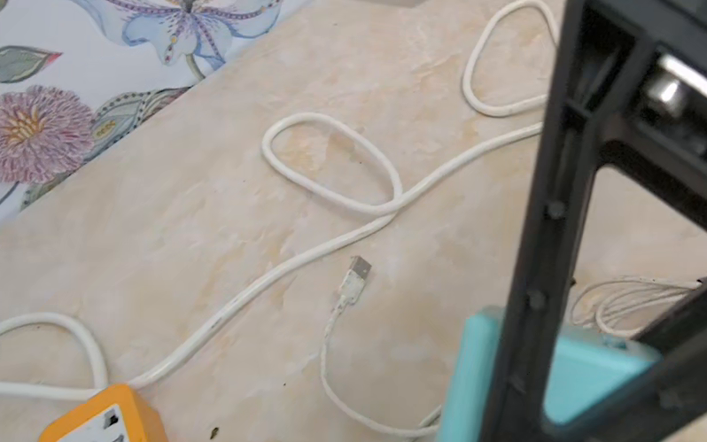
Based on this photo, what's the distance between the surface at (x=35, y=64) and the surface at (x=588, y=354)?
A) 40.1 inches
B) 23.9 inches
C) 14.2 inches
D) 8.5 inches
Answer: B
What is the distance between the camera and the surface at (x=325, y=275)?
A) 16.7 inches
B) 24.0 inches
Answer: A
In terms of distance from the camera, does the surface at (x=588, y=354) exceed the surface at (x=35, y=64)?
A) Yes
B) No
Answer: B
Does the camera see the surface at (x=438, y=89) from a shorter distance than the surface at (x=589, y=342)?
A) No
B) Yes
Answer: A
